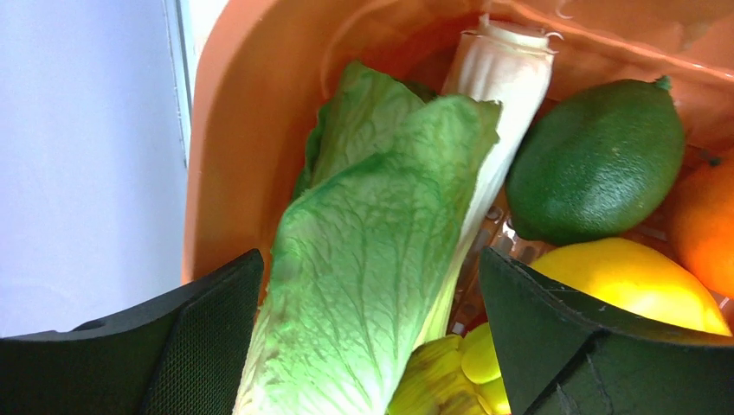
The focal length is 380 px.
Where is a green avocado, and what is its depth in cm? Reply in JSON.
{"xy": [595, 169], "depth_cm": 15.6}
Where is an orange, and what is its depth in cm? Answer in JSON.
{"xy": [702, 196], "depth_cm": 15.8}
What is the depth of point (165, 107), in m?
0.334
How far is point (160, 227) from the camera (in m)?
0.360
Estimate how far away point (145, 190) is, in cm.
33.4
